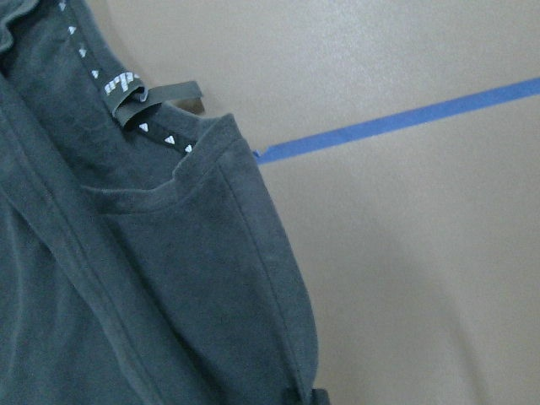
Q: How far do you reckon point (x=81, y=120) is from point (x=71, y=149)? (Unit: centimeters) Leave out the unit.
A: 2.0
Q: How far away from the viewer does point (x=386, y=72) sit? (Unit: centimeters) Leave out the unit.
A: 23.8
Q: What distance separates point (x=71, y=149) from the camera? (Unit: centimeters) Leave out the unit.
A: 24.4
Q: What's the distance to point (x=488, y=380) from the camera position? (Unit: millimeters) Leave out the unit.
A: 201
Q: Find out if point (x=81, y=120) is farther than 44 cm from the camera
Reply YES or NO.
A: NO
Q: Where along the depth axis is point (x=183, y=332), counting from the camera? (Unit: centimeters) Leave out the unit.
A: 19.8
